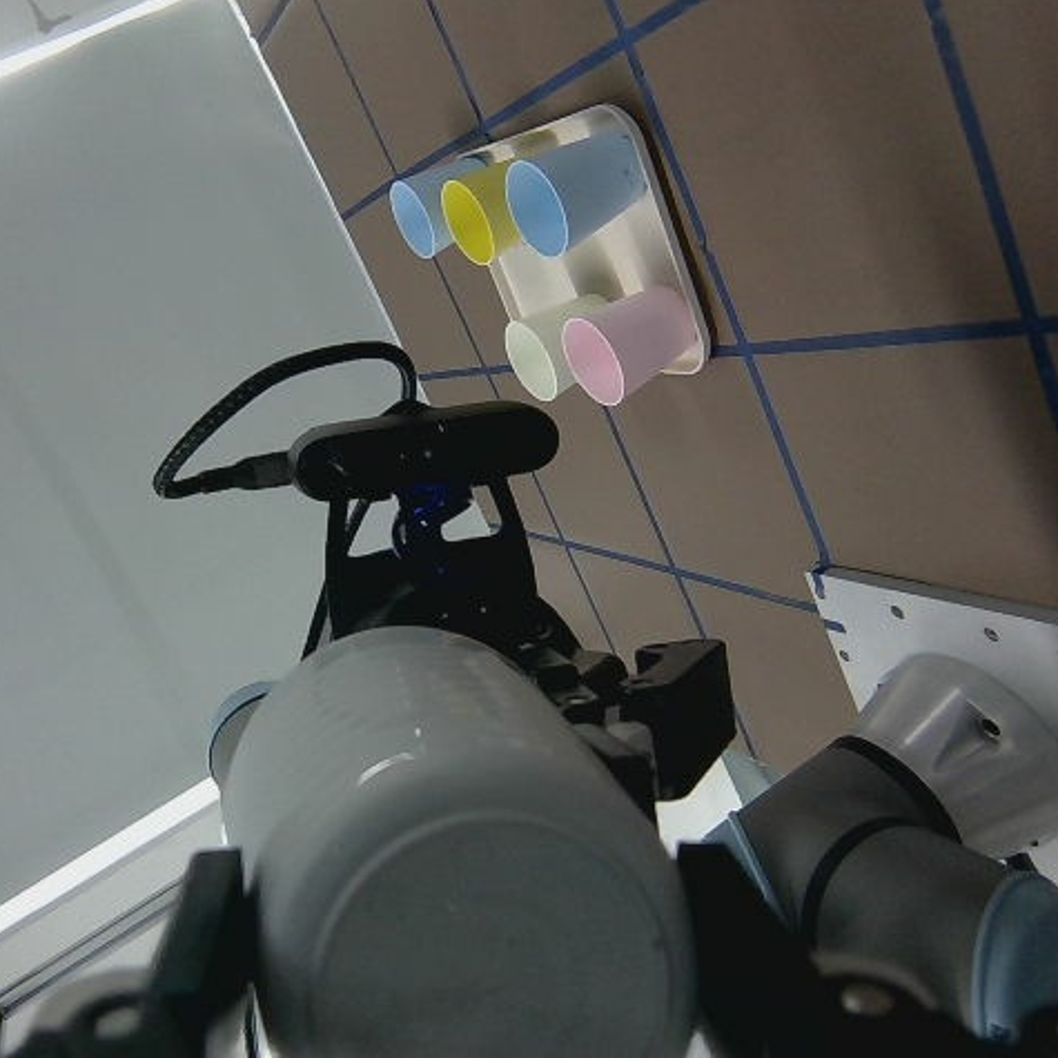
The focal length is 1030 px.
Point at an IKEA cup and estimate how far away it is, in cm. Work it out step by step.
Location: (618, 346)
Opposite edges: (573, 369), (693, 322)
Size in pixels = sqrt((693 - 573)**2 + (369 - 322)**2) = 129 px
True size ~ 9.9 cm
Distance from the camera = focal length * true size / size in pixels = 1030 * 9.9 / 129 = 79.0 cm
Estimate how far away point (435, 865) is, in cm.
15.0
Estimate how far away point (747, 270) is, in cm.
72.7
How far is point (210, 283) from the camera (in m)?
1.660
